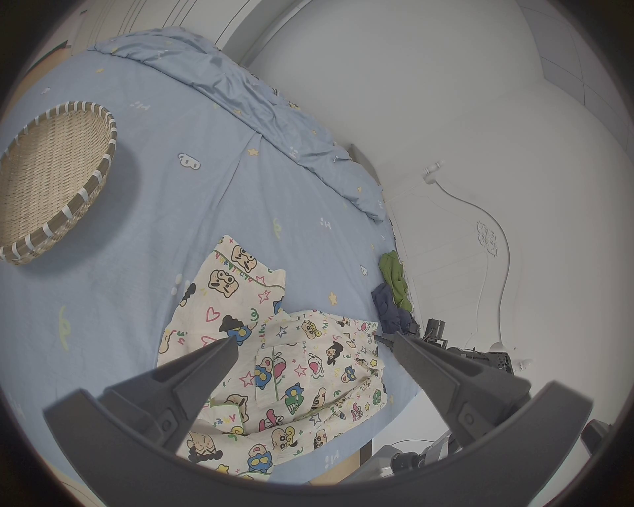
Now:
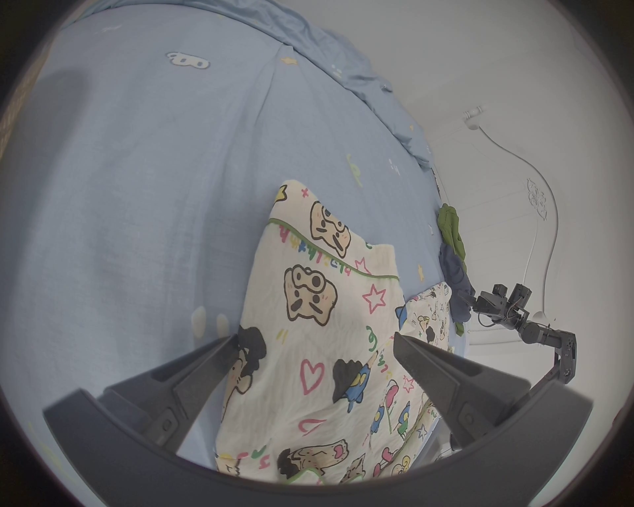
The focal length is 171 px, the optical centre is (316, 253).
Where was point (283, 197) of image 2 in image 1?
[220, 242]
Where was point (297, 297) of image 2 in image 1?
[217, 282]
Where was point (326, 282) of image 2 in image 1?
[234, 281]
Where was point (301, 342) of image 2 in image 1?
[215, 300]
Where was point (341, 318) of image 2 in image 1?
[237, 298]
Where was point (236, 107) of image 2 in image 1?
[209, 196]
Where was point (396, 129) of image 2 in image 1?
[343, 191]
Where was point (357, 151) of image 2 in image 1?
[284, 215]
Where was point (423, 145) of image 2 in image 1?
[372, 202]
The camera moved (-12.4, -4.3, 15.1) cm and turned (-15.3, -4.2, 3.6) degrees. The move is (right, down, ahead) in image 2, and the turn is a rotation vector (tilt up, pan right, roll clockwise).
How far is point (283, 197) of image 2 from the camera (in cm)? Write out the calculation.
Match in image 1: (220, 242)
Lens distortion: too large to triangulate
Depth by eye: about 11.6 cm
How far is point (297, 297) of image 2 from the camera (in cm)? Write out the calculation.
Match in image 1: (217, 282)
Lens distortion: too large to triangulate
Depth by eye: about 11.1 cm
